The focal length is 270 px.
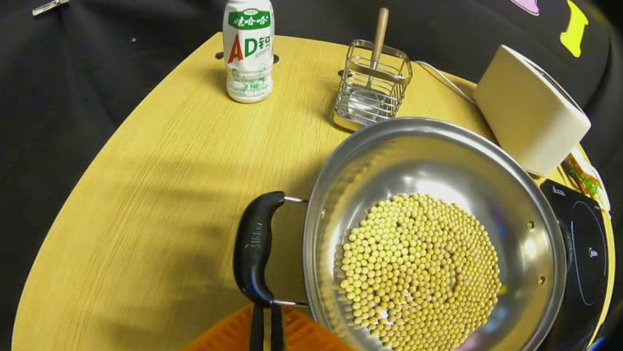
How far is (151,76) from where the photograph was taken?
1.944 ft

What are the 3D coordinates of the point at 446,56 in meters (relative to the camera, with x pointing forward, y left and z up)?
(0.610, -0.398, 0.383)

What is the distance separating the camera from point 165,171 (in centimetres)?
24.2

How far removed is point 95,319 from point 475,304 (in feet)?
1.141

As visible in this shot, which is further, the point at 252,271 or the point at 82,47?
the point at 82,47

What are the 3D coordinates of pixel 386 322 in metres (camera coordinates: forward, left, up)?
(0.179, -0.066, -0.133)

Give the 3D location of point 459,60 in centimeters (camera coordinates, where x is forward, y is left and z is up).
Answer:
(61.1, -44.5, 37.9)

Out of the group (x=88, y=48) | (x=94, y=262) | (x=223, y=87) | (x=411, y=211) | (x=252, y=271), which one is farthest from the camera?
(x=88, y=48)

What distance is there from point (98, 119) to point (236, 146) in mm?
515

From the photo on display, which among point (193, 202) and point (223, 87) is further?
point (223, 87)

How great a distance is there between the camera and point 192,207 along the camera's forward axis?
0.223 meters

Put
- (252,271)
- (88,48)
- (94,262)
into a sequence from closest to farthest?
(252,271), (94,262), (88,48)

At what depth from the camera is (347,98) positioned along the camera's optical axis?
0.984 feet

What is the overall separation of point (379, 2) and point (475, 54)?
1.079 ft

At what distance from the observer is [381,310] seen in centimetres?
18.6

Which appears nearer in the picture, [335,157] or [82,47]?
[335,157]

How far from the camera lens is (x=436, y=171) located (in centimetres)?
26.5

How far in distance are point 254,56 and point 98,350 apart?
374 mm

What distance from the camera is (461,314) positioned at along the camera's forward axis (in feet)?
0.610

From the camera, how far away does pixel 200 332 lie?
15.4 centimetres

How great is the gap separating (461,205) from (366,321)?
0.582 feet

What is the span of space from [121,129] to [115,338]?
27.2 centimetres

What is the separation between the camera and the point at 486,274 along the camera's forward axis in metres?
0.215
